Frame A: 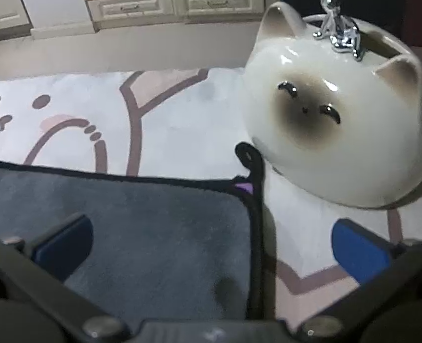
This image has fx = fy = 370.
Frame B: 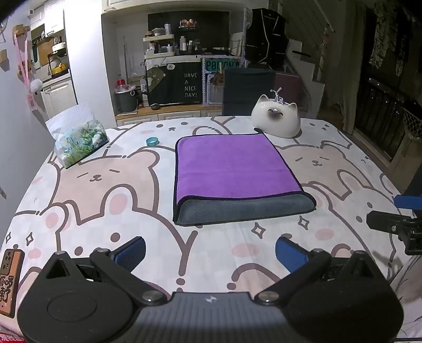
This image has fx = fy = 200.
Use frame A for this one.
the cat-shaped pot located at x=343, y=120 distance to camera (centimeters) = 22.1
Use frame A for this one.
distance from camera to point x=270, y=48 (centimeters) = 25.9
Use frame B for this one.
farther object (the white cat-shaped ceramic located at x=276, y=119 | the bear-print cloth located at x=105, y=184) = white cat-shaped ceramic
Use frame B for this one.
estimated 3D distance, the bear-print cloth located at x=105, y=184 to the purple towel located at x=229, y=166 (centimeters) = 30.7
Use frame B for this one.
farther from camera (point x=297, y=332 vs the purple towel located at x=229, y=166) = purple towel located at x=229, y=166
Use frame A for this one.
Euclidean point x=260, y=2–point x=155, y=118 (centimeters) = 159.6
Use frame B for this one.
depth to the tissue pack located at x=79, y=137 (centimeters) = 48.6
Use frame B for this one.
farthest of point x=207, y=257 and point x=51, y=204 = point x=51, y=204
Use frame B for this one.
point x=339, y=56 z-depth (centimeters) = 191.5
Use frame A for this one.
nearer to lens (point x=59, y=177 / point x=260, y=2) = point x=59, y=177
